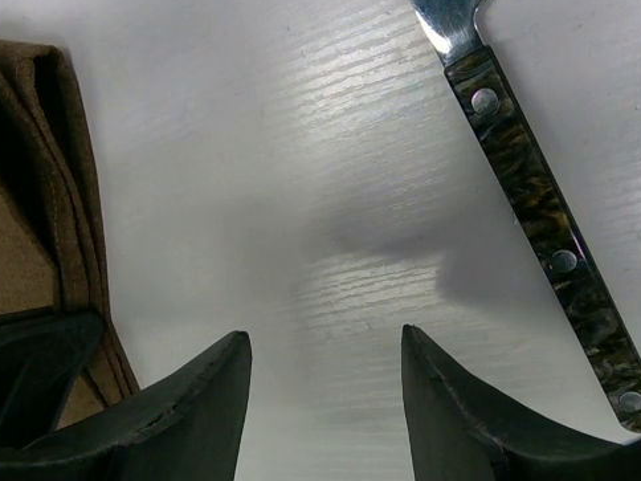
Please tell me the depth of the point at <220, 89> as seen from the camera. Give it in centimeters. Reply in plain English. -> The distance between the lens and the point at <220, 89> is 16.6 centimeters.
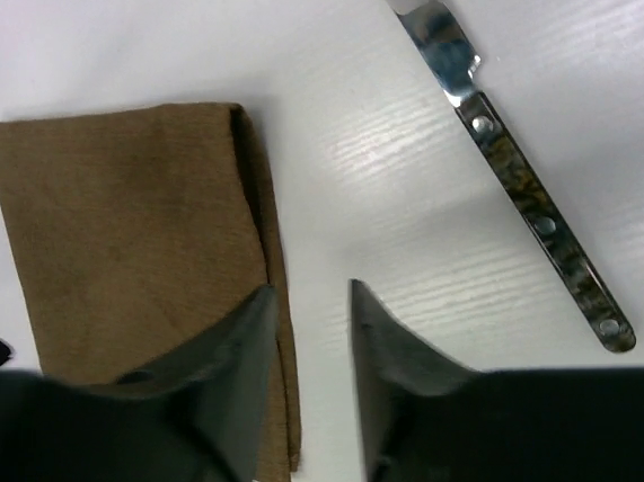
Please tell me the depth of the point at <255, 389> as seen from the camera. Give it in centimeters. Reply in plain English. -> The distance between the lens and the point at <255, 389> is 10.4 centimeters.
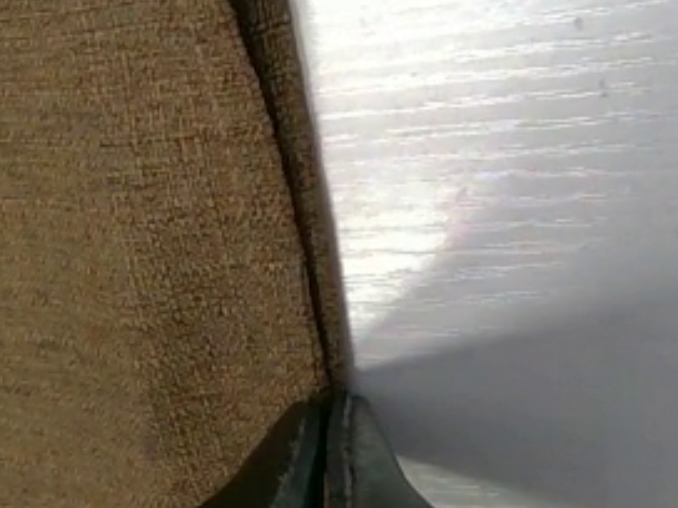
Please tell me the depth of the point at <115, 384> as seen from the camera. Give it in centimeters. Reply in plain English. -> The distance between the lens and the point at <115, 384> is 16.2 centimeters.
